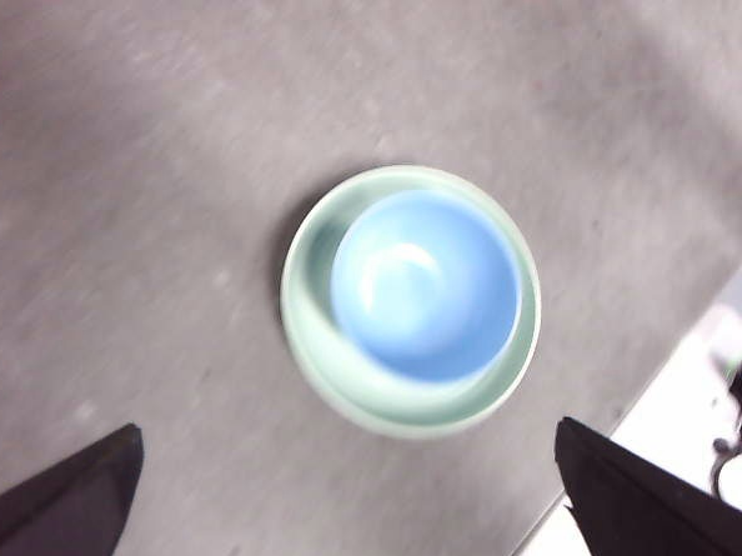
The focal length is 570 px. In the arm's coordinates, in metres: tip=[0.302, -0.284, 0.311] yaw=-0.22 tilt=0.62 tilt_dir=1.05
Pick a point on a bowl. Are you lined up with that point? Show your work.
Bowl: at (424, 285)
Spot straight below the gripper: (268, 436)
Offset right in the image ≈ 0.116 m
Offset up in the image ≈ 0.114 m
Image right, in the arm's axes = (cos(yaw), sin(yaw)) = (cos(-0.22), sin(-0.22)) = (0.976, -0.218)
Image up, in the arm's axes = (-sin(yaw), cos(yaw)) = (0.218, 0.976)
Move = offset right × image right + offset up × image up = 0.116 × (0.976, -0.218) + 0.114 × (0.218, 0.976) = (0.138, 0.086) m
Goal = tip + move = (0.302, -0.284) + (0.138, 0.086) = (0.440, -0.198) m
Length of the move = √(0.138² + 0.086²) = 0.163 m
Lined up (within 0.02 m)? 0.163 ≥ 0.02, so no
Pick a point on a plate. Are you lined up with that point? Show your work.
Plate: at (312, 263)
Spot straight below the gripper: (268, 436)
Offset right in the image ≈ 0.027 m
Offset up in the image ≈ 0.125 m
Image right, in the arm's axes = (cos(yaw), sin(yaw)) = (cos(-0.22), sin(-0.22)) = (0.976, -0.218)
Image up, in the arm's axes = (-sin(yaw), cos(yaw)) = (0.218, 0.976)
Move = offset right × image right + offset up × image up = 0.027 × (0.976, -0.218) + 0.125 × (0.218, 0.976) = (0.054, 0.116) m
Goal = tip + move = (0.302, -0.284) + (0.054, 0.116) = (0.356, -0.168) m
Length of the move = √(0.054² + 0.116²) = 0.128 m
Lined up (within 0.02 m)? 0.128 ≥ 0.02, so no
